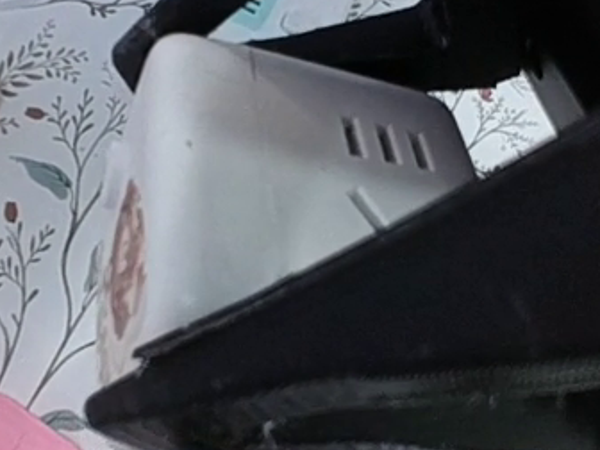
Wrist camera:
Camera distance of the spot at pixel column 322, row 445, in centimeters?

6.9 centimeters.

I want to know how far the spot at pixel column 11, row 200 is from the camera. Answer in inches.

9.8 inches.

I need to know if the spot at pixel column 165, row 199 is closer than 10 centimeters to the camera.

Yes.

